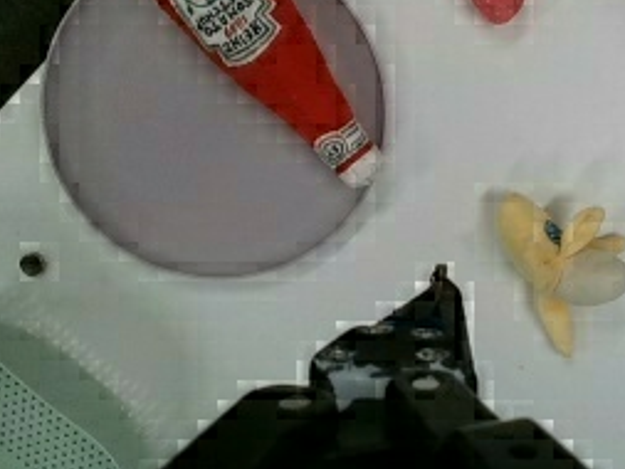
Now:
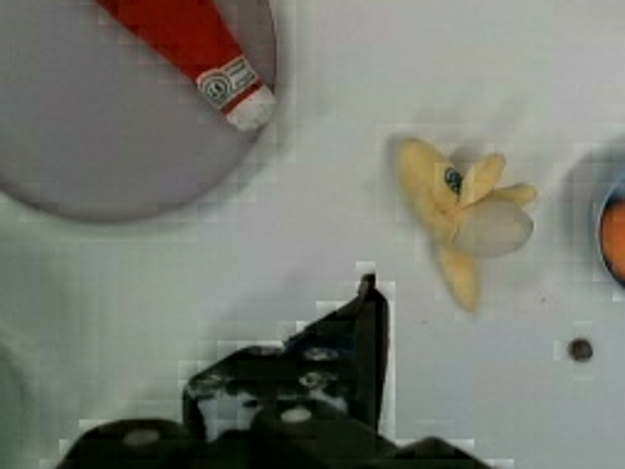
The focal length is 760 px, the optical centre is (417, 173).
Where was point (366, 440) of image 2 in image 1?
on the gripper
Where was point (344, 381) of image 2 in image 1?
on the gripper
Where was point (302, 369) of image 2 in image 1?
on the gripper
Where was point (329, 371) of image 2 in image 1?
on the gripper
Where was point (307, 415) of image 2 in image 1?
on the gripper
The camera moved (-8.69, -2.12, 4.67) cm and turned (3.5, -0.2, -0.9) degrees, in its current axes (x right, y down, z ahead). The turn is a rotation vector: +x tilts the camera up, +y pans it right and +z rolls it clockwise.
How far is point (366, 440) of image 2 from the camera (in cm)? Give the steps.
Same point in image 1: it moves with the camera, so can't triangulate
Estimated depth ≈ 9.6 cm
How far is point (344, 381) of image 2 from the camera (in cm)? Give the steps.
Same point in image 1: it moves with the camera, so can't triangulate
Estimated depth ≈ 11.3 cm
